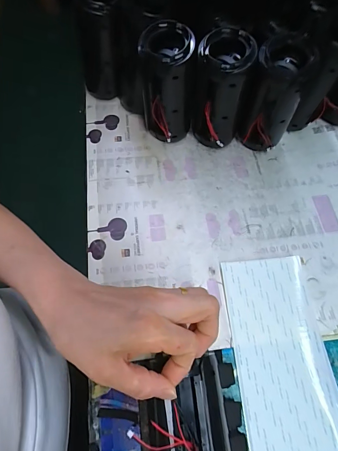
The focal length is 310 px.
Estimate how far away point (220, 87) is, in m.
0.358
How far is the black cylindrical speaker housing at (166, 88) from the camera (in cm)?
39.0
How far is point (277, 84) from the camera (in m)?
0.361
